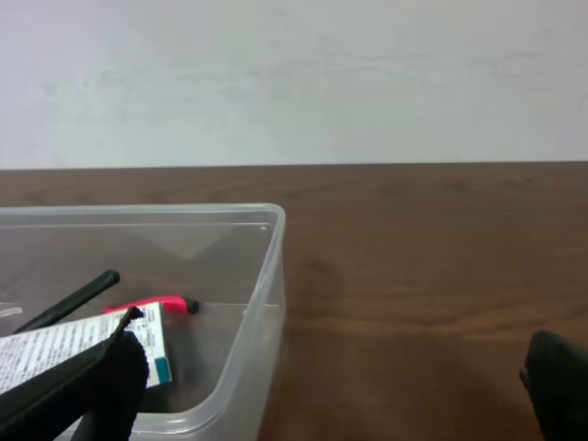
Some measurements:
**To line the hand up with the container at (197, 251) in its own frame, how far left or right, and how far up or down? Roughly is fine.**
The in-plane displacement from the gripper axis to the container at (197, 251) amounts to 0.11 m left and 0.09 m down.

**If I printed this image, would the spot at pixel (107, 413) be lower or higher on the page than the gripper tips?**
The spot at pixel (107, 413) is lower in the image.

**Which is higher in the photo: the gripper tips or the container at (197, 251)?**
The container at (197, 251) is higher in the photo.

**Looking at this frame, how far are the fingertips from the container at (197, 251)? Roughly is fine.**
Right now, the container at (197, 251) is 0.27 m from the gripper tips.

